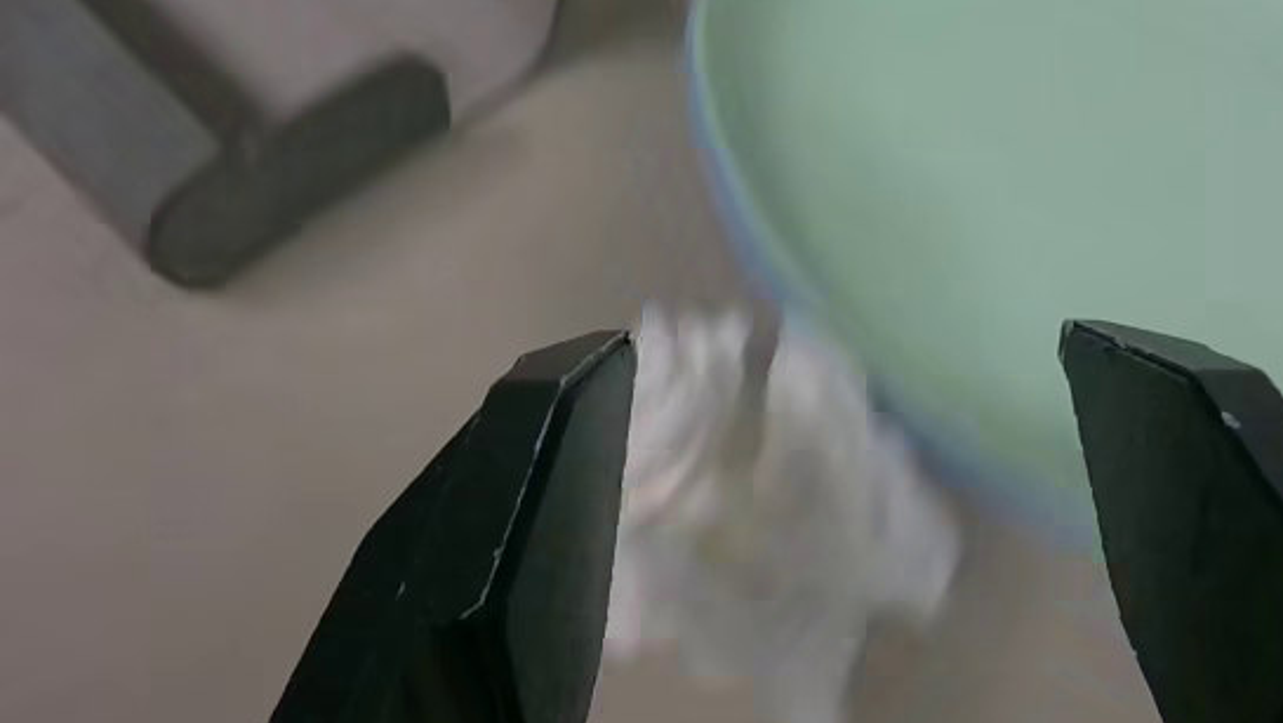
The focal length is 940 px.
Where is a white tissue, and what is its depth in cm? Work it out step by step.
Location: (782, 519)
Endpoints: (769, 706), (809, 338)
Size in the image = √((809 − 769)² + (706 − 338)²) = 370 px
Actual size ≈ 5.7 cm
Depth = focal length × actual size / size in the image = 940 × 5.7 / 370 = 14.5 cm
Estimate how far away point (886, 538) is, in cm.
14.7
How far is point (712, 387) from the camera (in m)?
0.158
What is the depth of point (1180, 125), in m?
0.208
